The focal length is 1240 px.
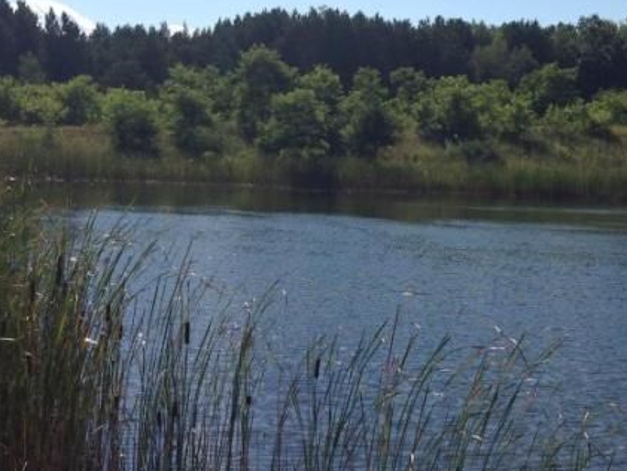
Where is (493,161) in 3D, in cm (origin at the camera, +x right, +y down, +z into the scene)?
(863, -355, 5920)

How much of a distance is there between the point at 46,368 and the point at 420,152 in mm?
54480

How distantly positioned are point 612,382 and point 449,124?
4959 centimetres

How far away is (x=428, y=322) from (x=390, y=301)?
5.84 feet

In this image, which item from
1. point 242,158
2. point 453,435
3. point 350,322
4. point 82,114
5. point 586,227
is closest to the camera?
point 453,435

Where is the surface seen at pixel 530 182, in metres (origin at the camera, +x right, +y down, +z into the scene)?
(9.26, -2.27, 52.45)

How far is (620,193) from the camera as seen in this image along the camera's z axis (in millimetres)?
51785

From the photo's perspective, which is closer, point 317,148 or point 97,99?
point 317,148

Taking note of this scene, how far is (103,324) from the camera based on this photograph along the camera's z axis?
692 cm

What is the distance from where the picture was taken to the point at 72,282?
21.6ft

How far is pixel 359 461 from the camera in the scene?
901 centimetres

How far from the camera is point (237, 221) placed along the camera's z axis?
33.4 m

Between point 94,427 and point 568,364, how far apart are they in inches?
363

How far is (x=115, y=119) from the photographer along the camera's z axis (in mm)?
57913

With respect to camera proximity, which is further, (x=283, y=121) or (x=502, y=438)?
(x=283, y=121)

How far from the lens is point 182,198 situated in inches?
1691

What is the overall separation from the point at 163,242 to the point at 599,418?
43.5ft

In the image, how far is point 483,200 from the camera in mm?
50009

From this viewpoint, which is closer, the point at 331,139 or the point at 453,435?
the point at 453,435

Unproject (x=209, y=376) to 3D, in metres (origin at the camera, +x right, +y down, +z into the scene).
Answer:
(-0.85, 1.15, 10.28)

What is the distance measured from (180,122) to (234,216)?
2515 cm

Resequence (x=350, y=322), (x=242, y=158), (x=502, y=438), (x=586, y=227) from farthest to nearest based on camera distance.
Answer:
(x=242, y=158) → (x=586, y=227) → (x=350, y=322) → (x=502, y=438)

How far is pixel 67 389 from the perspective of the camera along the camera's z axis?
5759mm
